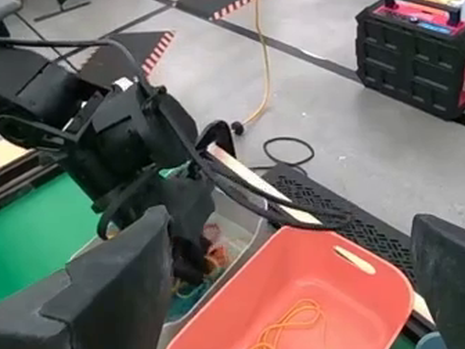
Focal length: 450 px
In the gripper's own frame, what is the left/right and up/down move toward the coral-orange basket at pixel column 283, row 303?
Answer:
20 millimeters to the right and 262 millimeters down
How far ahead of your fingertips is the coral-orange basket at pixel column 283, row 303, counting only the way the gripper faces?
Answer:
293 millimeters
